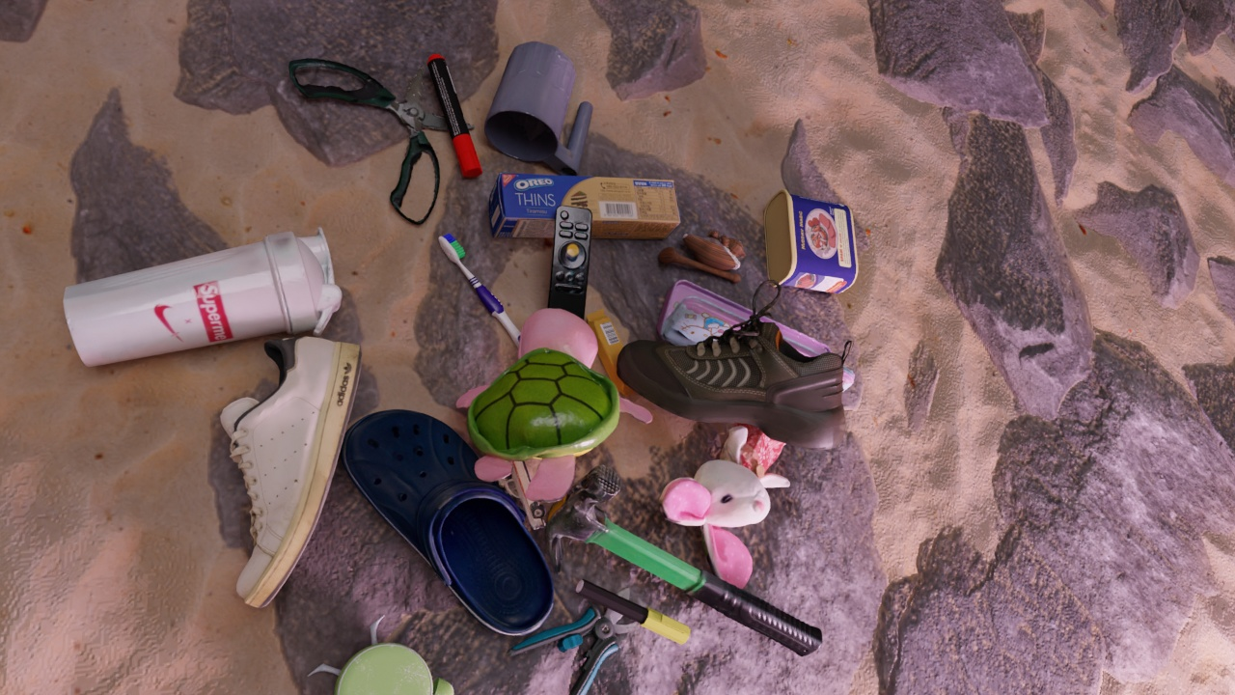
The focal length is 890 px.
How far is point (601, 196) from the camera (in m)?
0.952
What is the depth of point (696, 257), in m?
1.003
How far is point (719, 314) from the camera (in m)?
0.932
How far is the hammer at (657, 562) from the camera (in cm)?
86.0
